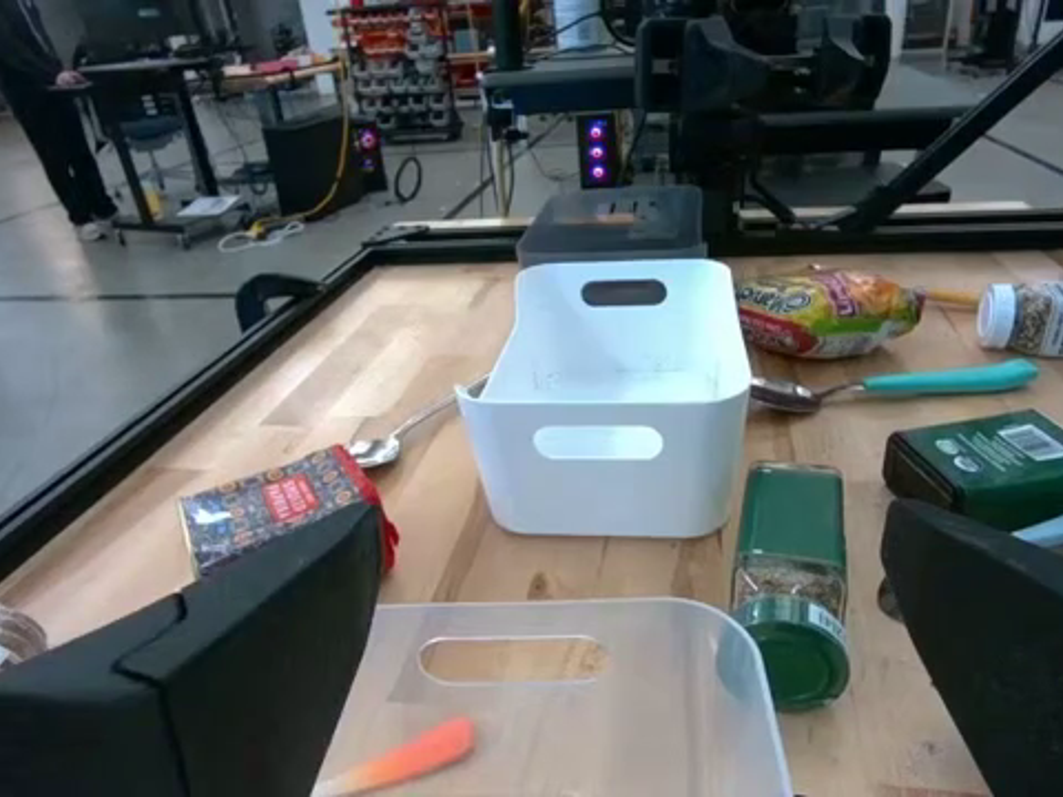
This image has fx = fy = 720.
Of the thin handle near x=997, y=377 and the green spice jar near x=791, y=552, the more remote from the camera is the thin handle.
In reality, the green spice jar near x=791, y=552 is 4.1 cm wide.
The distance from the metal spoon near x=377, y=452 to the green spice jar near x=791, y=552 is 25.0 cm.
